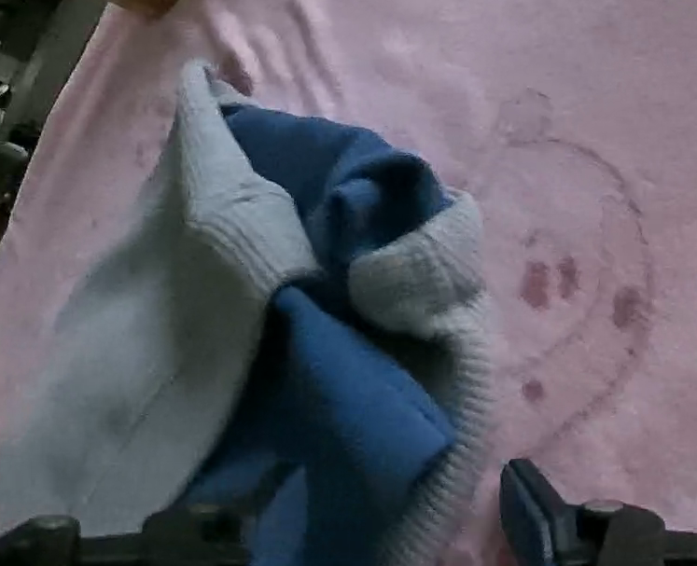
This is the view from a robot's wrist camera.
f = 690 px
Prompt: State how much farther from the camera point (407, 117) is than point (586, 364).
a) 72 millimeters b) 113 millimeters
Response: a)

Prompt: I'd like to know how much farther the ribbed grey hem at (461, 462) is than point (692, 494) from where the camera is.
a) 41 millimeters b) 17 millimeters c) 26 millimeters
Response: a)

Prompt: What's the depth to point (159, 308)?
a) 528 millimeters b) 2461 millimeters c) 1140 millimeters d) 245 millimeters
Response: d)

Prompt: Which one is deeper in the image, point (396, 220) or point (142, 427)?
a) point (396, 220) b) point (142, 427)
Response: b)

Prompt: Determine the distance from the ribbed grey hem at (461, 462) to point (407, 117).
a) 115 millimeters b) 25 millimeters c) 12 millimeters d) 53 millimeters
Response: a)

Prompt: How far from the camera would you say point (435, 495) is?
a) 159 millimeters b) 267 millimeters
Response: a)

